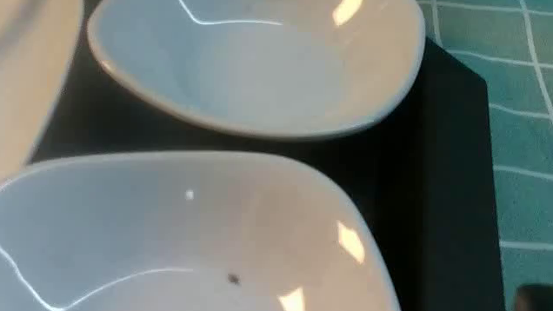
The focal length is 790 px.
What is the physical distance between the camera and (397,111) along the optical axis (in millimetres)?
312

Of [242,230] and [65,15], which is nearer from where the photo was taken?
[242,230]

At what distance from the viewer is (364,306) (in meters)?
0.228

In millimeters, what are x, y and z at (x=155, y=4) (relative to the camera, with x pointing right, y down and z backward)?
(-50, -63, -334)

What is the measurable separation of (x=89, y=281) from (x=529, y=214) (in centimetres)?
16.3

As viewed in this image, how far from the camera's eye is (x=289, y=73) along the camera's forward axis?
337 mm

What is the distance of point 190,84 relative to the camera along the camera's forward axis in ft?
1.061

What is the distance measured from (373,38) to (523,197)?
0.092 m

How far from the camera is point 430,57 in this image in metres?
0.317

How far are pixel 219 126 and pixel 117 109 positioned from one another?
57 mm

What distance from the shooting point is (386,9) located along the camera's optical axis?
0.335 meters

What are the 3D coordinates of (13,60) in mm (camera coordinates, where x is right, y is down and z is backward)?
(-102, -37, -318)

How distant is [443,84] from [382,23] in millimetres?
48

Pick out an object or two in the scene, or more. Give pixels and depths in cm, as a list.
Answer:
- big flat black plastic tray (448, 175): 26.5 cm

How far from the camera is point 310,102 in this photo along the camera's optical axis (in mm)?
325

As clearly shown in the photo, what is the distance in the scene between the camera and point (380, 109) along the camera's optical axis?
28.0 cm
